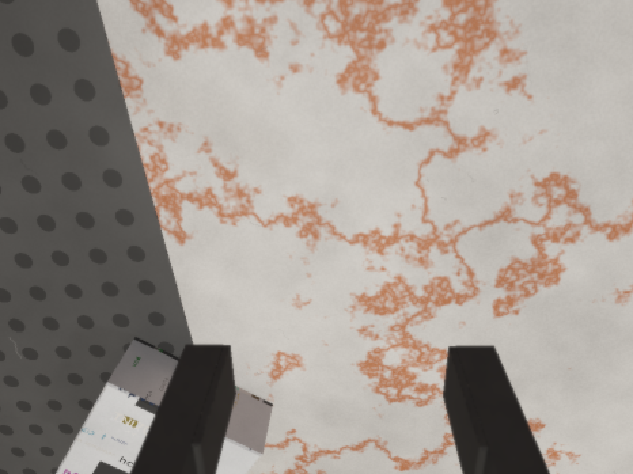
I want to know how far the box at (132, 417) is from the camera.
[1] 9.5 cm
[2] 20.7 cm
2
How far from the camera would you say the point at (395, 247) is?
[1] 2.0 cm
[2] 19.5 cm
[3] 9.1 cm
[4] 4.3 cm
2
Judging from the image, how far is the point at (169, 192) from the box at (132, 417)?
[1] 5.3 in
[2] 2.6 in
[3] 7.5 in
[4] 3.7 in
4
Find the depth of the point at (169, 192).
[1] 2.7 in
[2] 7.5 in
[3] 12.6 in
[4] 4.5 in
2
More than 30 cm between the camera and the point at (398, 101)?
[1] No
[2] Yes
1
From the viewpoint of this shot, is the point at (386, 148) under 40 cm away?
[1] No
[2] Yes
2
